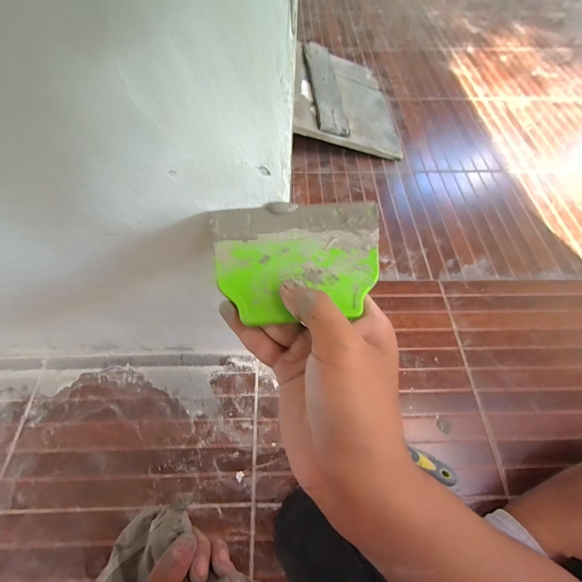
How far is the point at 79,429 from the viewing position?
0.486 meters

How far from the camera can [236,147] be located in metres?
0.184

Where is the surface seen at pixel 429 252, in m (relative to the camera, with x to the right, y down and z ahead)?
(0.345, -0.095, 0.718)

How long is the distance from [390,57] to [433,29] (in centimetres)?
34.4

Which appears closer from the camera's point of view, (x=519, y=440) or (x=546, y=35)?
(x=519, y=440)

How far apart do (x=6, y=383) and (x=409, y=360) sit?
742mm

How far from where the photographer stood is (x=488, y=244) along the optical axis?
0.732 meters

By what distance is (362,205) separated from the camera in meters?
0.226

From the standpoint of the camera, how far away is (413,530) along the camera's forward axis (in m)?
0.129

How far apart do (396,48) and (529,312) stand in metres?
1.237

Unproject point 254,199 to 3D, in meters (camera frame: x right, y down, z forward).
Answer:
(-0.029, -0.072, 0.225)

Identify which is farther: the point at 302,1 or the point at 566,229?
the point at 302,1

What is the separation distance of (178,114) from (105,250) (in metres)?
0.166

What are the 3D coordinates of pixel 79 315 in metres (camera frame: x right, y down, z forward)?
(-0.309, 0.036, 0.421)

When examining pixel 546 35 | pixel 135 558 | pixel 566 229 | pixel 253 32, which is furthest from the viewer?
pixel 546 35

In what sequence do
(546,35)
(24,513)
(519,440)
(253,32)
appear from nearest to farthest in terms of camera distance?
(253,32) → (24,513) → (519,440) → (546,35)

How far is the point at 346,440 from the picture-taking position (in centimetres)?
12.5

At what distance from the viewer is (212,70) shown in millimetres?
146

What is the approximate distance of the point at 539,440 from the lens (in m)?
0.491

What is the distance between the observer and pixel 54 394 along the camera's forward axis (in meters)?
0.513

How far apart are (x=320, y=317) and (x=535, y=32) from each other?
191.9 cm

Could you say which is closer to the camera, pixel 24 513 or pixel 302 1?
pixel 24 513

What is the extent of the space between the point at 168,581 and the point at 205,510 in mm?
284
